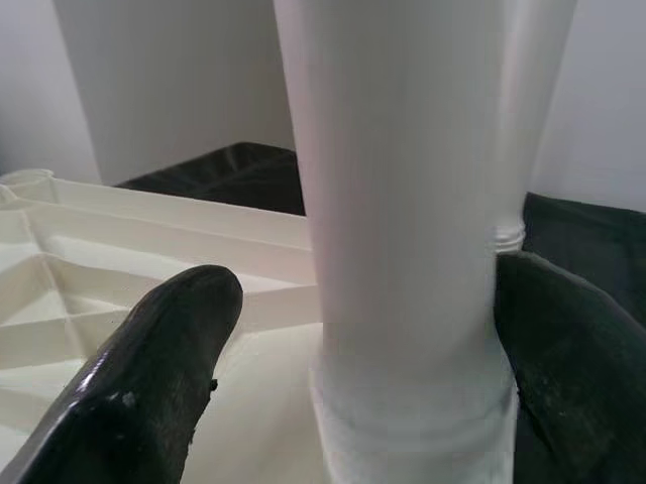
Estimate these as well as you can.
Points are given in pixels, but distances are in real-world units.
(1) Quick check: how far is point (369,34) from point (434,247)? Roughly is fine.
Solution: 3 cm
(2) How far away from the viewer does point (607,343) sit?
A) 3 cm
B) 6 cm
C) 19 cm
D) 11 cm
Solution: B
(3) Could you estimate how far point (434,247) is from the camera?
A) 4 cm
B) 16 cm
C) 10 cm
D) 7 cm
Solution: D
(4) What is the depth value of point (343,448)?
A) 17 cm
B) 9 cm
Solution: B
